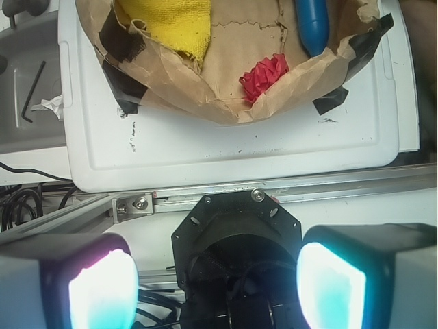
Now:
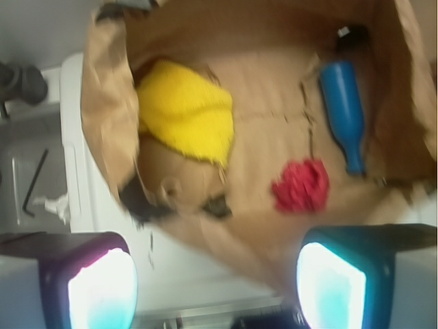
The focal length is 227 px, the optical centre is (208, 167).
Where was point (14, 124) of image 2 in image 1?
[19, 33]
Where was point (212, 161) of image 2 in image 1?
[188, 54]
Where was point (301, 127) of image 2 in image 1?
[273, 34]
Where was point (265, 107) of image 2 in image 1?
[241, 15]
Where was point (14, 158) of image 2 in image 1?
[15, 70]
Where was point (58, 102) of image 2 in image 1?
[57, 9]
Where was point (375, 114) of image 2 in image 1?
[337, 20]
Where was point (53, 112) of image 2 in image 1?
[52, 18]
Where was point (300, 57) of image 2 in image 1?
out of view
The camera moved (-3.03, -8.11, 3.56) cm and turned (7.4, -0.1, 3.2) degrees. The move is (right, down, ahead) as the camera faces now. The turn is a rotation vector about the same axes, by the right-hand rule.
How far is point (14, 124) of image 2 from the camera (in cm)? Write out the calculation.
Match in image 1: (19, 33)
Lens distortion: too large to triangulate
Depth ≈ 26.8 cm
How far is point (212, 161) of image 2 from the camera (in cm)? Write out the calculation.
Match in image 1: (188, 54)
Lens distortion: small
Corrected for the turn = (188, 54) rotated by (-7.4, 0.1, -3.2) degrees = (184, 90)
Parallax in y = 90 - 161 = -71 px
Pixels from centre = 90 - 167 = -77 px
Depth = (focal length · move down - pixels from centre · move ahead) / parallax = (227 · (-8.11) - (-77) · 3.56) / (-71) = (-1840.97 - (-274.12)) / (-71) = -1566.85 / (-71) = 22.1 cm
